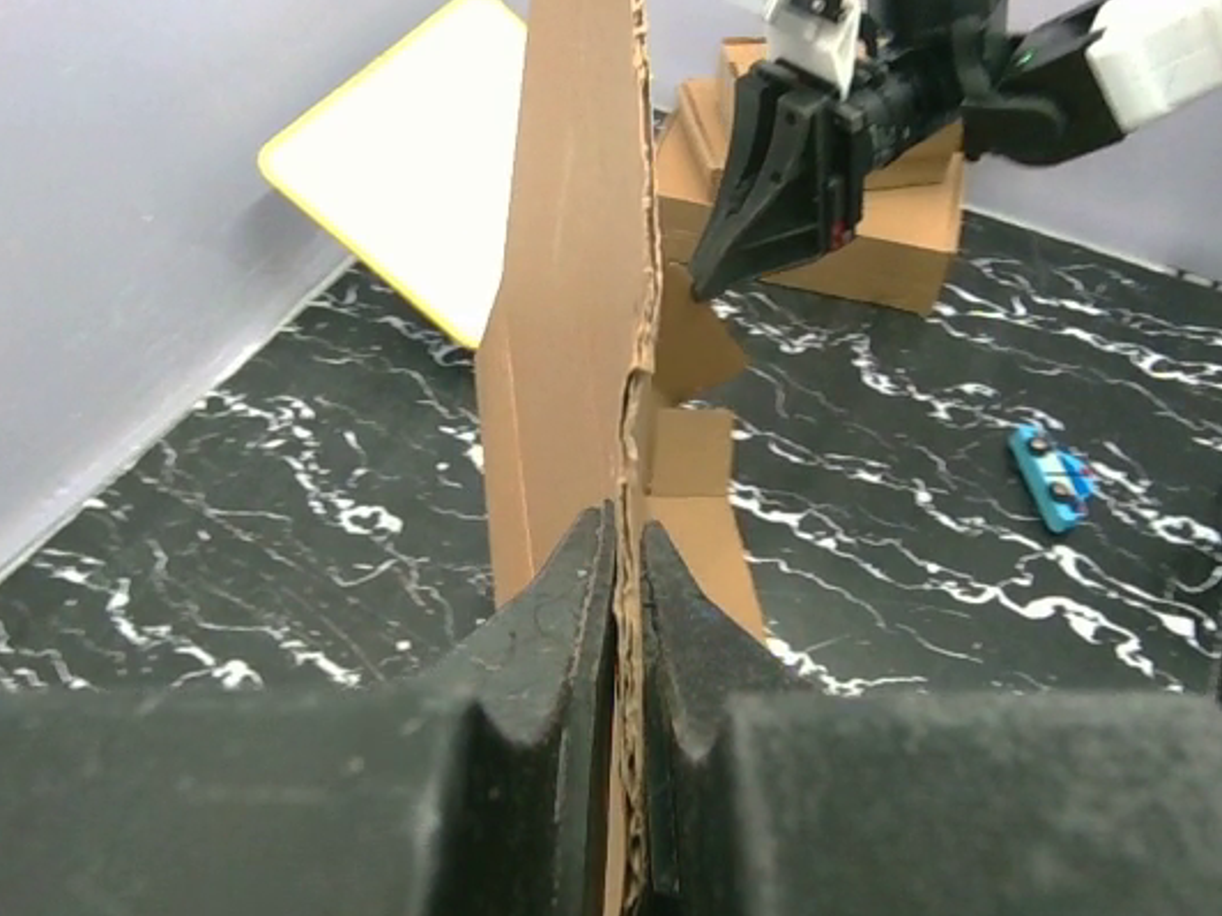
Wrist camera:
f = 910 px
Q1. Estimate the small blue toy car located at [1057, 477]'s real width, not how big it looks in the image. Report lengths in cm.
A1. 4.3 centimeters

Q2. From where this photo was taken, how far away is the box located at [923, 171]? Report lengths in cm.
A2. 73.9 centimeters

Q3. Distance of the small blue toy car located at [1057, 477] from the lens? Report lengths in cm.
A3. 61.3 centimeters

